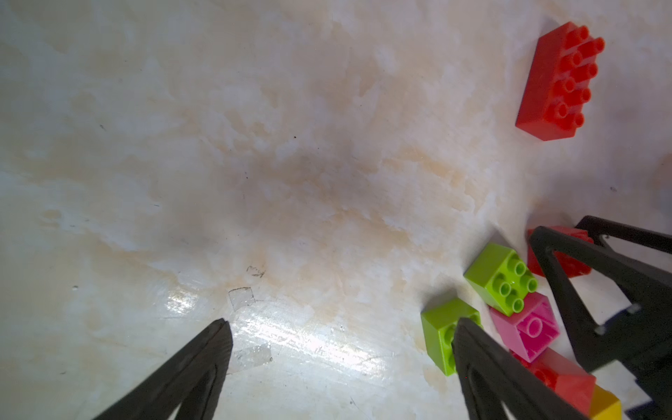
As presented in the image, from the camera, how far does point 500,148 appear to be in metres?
0.168

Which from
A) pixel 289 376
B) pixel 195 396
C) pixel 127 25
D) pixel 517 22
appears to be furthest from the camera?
pixel 517 22

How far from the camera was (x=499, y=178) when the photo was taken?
0.170 meters

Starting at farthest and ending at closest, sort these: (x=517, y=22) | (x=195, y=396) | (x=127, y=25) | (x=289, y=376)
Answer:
(x=517, y=22) → (x=289, y=376) → (x=127, y=25) → (x=195, y=396)

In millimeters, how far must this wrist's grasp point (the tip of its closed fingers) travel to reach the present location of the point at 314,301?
49

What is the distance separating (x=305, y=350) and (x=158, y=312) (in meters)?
0.083

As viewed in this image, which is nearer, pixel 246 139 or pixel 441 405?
pixel 246 139

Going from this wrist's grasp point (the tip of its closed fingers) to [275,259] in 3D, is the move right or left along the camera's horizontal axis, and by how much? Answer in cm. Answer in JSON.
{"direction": "left", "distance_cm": 3.6}

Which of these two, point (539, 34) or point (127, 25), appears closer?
point (127, 25)

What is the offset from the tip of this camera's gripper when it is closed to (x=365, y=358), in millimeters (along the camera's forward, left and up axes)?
(59, -18, -46)

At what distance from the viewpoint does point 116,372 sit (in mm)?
119

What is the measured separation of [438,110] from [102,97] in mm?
181

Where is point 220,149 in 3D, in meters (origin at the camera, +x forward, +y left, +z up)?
(0.123, 0.062, 0.025)

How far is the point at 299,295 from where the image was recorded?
139 millimetres

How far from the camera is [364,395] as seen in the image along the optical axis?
156 millimetres

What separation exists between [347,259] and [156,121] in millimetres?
122

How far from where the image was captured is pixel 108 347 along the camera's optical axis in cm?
11.7

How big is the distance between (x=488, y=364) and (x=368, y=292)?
8.0cm

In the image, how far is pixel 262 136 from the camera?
127 millimetres

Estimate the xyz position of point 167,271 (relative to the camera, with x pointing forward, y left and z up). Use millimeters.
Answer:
(121, 88, -34)

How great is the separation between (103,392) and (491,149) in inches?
10.37

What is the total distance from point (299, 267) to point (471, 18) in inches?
7.31

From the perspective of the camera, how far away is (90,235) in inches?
4.40

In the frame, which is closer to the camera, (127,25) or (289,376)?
(127,25)

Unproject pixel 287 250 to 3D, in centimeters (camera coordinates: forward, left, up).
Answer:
(13.6, 2.9, -2.6)

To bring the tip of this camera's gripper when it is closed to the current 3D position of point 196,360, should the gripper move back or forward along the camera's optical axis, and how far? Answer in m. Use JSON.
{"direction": "back", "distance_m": 0.019}

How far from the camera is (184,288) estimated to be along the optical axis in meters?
0.124
